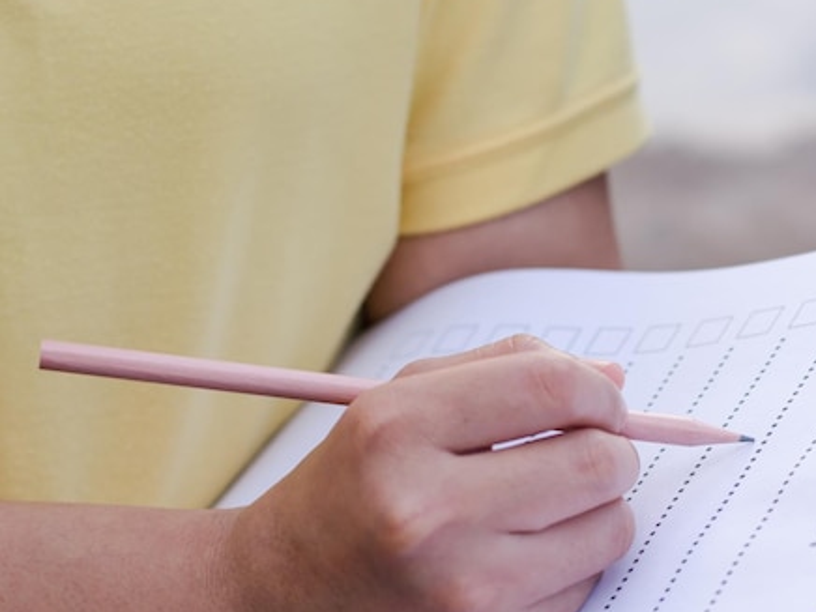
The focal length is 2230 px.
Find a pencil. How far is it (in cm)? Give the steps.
Position in the image: (311, 386)
Opposite edges: (42, 352), (749, 437)
Apparent span = sqrt((749 - 42)^2 + (437 - 352)^2) = 712 px
Actual span ≈ 17.6 cm
Distance from the camera = focal length * actual span / apparent span = 2230 * 17.6 / 712 = 55.1 cm
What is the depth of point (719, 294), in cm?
62.7
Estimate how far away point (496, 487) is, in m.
0.515
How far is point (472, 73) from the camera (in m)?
0.724
